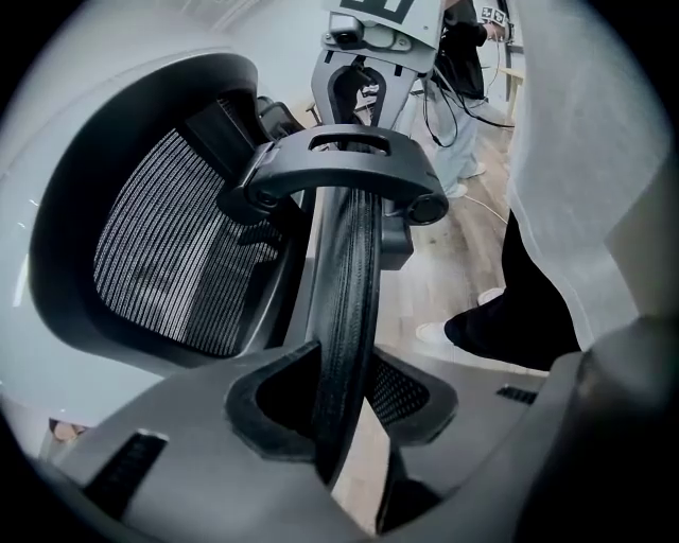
Query: Along the viewing direction, how far away is the surface at x=467, y=192? In centimetres, please. Roughly is fine. Number only.
Result: 87
Query: Judging from the image, how far is the surface at x=440, y=226 from the surface at x=475, y=252? In centimetres, please. Roughly is fine. Number only.
Result: 27
Query: For the surface at x=440, y=226 and the surface at x=295, y=161, which is farther from the camera?
Result: surface at x=440, y=226
Query: Give the depth of the surface at x=316, y=170 relative to the camera. In centimetres, please. Roughly is fine. Number only.
Result: 10
Query: From this vantage point, how far off is the surface at x=466, y=191? In centimetres, please. Roughly is fine. Number only.
Result: 88
Query: Depth to the surface at x=475, y=252, please. In centimetres, please. Roughly is fine. Number only.
Result: 72
